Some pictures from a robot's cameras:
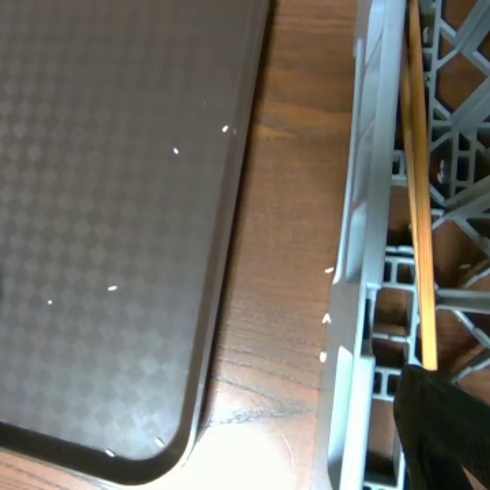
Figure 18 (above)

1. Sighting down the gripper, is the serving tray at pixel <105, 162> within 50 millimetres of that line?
No.
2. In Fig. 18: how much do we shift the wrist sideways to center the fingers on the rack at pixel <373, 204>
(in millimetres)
Right: 78 millimetres.
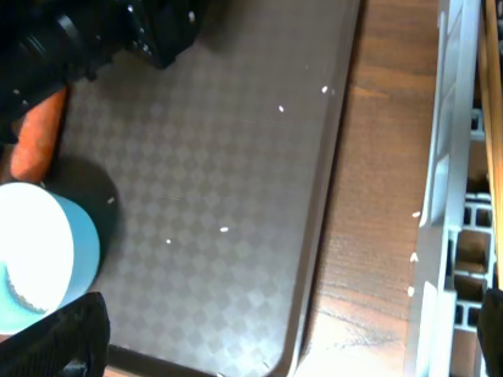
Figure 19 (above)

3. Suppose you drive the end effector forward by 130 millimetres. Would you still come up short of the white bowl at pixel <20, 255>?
Yes.
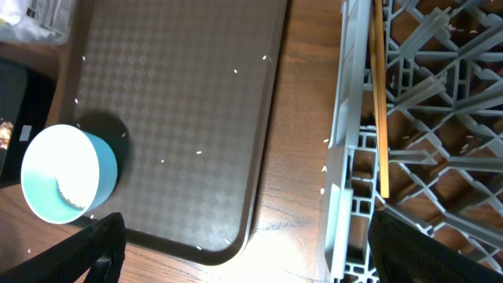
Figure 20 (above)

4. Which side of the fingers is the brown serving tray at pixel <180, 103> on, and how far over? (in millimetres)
Left: 89 millimetres.
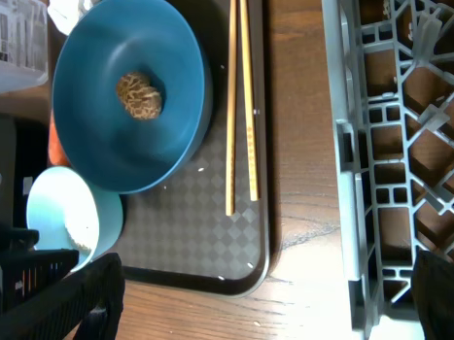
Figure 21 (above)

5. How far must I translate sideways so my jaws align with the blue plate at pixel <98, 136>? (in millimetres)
Left: 206 millimetres.
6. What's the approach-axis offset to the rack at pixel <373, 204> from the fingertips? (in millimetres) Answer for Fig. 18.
113 millimetres.
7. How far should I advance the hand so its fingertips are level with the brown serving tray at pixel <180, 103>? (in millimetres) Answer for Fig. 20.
246 millimetres.
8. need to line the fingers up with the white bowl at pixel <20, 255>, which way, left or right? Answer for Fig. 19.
Left.
